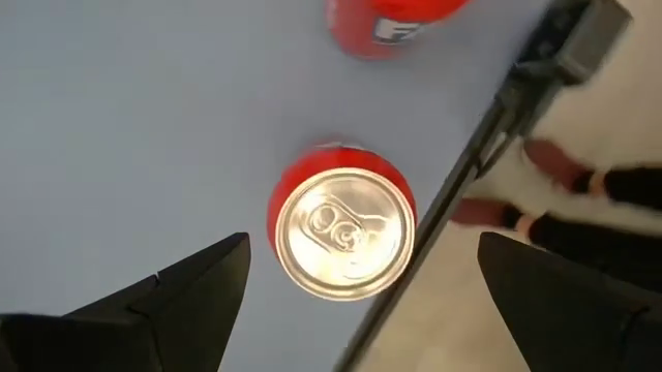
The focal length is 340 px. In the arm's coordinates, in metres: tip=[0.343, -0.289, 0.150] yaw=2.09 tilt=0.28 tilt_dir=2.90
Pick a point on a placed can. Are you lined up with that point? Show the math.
Placed can: at (341, 218)
Where the gripper would land: (350, 232)
Gap right in the image: about -0.004 m
Gap up in the image: about 0.006 m
Image right, in the arm's axes = (cos(yaw), sin(yaw)) = (cos(2.09), sin(2.09)) = (-0.496, 0.868)
Image up, in the arm's axes = (-sin(yaw), cos(yaw)) = (-0.868, -0.496)
Move = gap right * image right + gap up * image up = -0.004 * (-0.496, 0.868) + 0.006 * (-0.868, -0.496) = (-0.003, -0.006) m
New position = tip + move = (0.343, -0.289) + (-0.003, -0.006) = (0.340, -0.295) m
Length of the move = sqrt((-0.003)^2 + (-0.006)^2) = 0.007 m
Lined up (within 0.02 m)? 0.007 < 0.02, so yes
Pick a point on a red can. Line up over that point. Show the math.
Red can: at (373, 25)
Where the gripper would land: (350, 232)
Gap right in the image: about 0.018 m
Gap up in the image: about 0.085 m
Image right, in the arm's axes = (cos(yaw), sin(yaw)) = (cos(2.09), sin(2.09)) = (-0.496, 0.868)
Image up, in the arm's axes = (-sin(yaw), cos(yaw)) = (-0.868, -0.496)
Move = gap right * image right + gap up * image up = 0.018 * (-0.496, 0.868) + 0.085 * (-0.868, -0.496) = (-0.083, -0.027) m
New position = tip + move = (0.343, -0.289) + (-0.083, -0.027) = (0.260, -0.316) m
Length of the move = sqrt((-0.083)^2 + (-0.027)^2) = 0.087 m
Lined up to begin with (within 0.02 m)? 0.087 >= 0.02, so no
